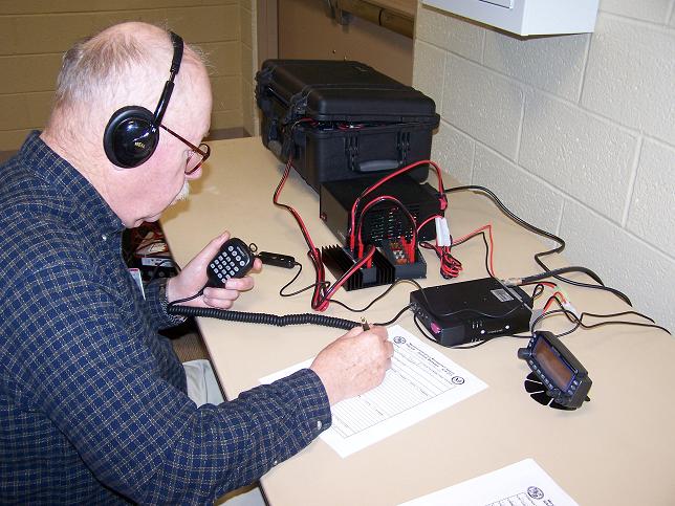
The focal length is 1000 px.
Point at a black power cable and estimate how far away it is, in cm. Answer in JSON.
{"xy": [548, 251], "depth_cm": 168.7}
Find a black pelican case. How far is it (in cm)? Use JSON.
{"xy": [342, 118], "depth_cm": 176.2}
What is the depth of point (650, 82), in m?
1.502
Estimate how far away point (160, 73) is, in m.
1.261
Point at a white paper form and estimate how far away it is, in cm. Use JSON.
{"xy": [397, 394], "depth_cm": 135.6}
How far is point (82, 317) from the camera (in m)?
1.177
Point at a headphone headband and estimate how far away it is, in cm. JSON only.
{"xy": [140, 122], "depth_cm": 123.9}
